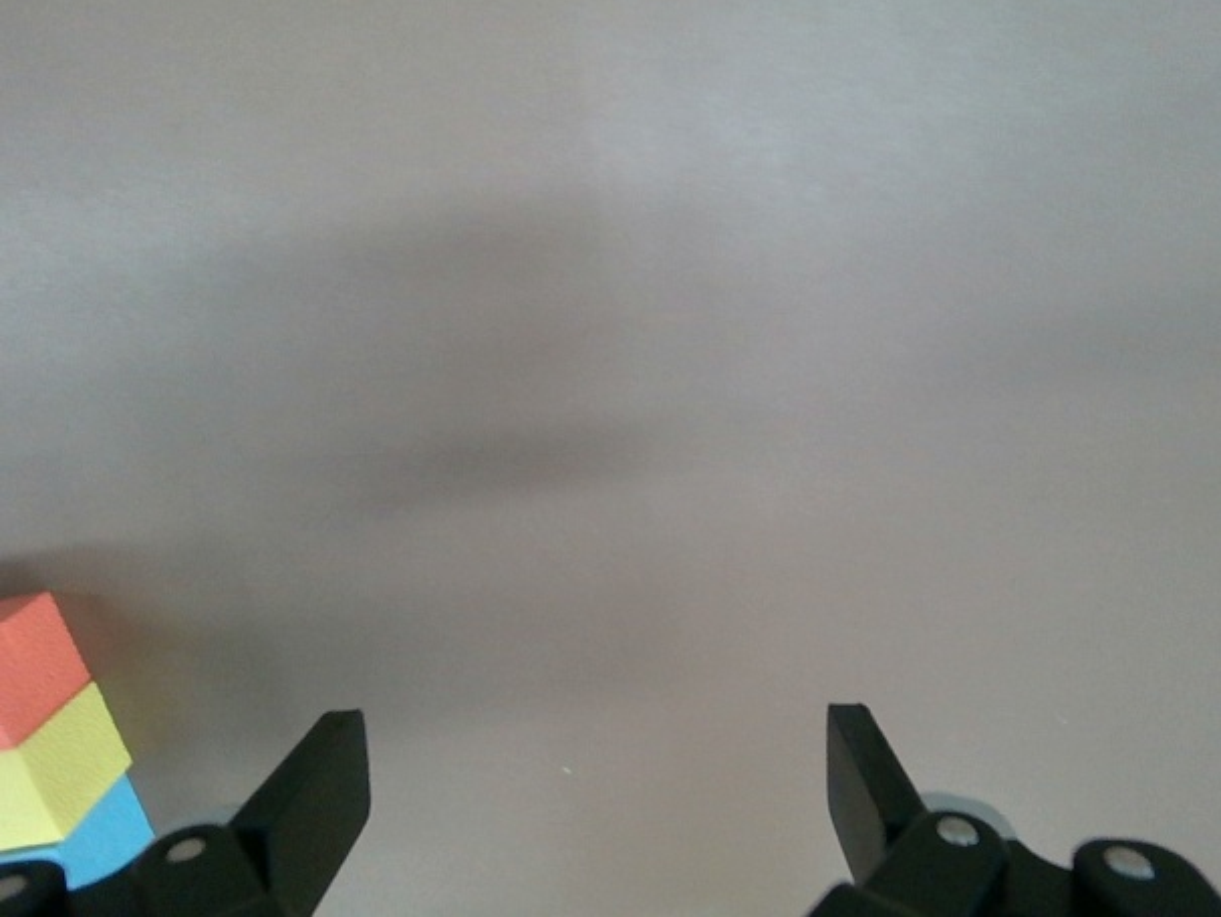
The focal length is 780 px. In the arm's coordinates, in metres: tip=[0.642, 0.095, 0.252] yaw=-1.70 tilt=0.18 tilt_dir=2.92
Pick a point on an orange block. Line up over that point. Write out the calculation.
Orange block: at (43, 666)
Going straight down, the gripper lands at: (631, 408)
Gap right in the picture ≈ -0.329 m
Gap up in the picture ≈ -0.140 m
Picture right, in the arm's axes = (cos(yaw), sin(yaw)) = (cos(-1.70), sin(-1.70)) = (-0.129, -0.992)
Picture up, in the arm's axes = (-sin(yaw), cos(yaw)) = (0.992, -0.129)
Move = gap right × picture right + gap up × picture up = -0.329 × (-0.129, -0.992) + (-0.140) × (0.992, -0.129) = (-0.096, 0.344) m
New position = tip + move = (0.642, 0.095) + (-0.096, 0.344) = (0.546, 0.439) m
Length of the move = √((-0.096)² + 0.344²) = 0.357 m
Lined up before moving (within 0.02 m)? 0.357 ≥ 0.02, so no
